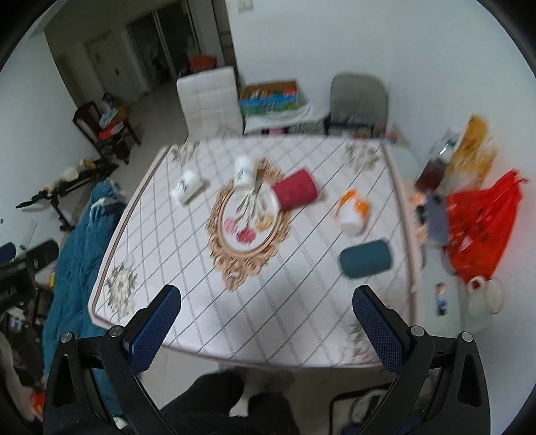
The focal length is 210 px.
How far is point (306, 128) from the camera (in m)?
1.116
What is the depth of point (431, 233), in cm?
38.3
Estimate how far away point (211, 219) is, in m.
0.537
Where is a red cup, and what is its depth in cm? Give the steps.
Pixel: (296, 191)
Edges: (278, 200), (315, 181)
Size in the image = √((315 - 278)² + (200 - 181)²) = 42 px
Physical size ≈ 9.9 cm
Distance from the camera = focal length × physical size / size in the image = 210 × 9.9 / 42 = 49.5 cm
